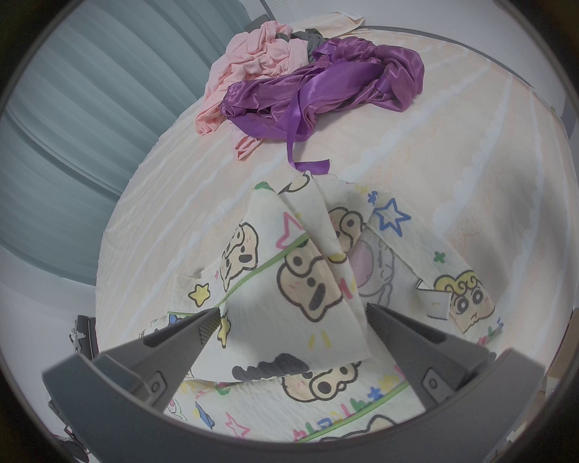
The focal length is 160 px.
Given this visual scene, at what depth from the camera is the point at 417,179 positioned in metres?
0.097

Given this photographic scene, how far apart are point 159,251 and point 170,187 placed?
0.475 ft

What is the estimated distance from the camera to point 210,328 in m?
0.078

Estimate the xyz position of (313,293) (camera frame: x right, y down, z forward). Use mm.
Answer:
(12, 29, 71)

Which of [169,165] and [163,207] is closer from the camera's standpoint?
[163,207]

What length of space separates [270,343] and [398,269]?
0.086m

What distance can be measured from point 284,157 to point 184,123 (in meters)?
0.629

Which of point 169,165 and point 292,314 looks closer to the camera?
point 292,314

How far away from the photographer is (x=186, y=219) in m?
0.195

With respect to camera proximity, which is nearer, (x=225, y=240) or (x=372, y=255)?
(x=372, y=255)

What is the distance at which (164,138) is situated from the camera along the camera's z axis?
573 mm

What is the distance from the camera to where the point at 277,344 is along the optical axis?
0.070 m

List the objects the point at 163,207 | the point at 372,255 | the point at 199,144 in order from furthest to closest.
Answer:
the point at 199,144 > the point at 163,207 > the point at 372,255

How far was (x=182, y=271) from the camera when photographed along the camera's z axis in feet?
0.534

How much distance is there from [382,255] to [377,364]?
0.065m

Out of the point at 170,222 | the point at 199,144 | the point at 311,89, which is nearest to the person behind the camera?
the point at 311,89

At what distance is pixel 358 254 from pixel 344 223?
0.88 inches

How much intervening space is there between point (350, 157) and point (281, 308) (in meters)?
0.132

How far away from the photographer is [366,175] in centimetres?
11.6

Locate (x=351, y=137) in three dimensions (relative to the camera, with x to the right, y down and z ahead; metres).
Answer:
(0.062, -0.093, 0.134)

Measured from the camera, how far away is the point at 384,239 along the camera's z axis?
92 mm

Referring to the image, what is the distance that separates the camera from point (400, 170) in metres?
0.105

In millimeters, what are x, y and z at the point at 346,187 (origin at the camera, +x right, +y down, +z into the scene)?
(37, -29, 97)
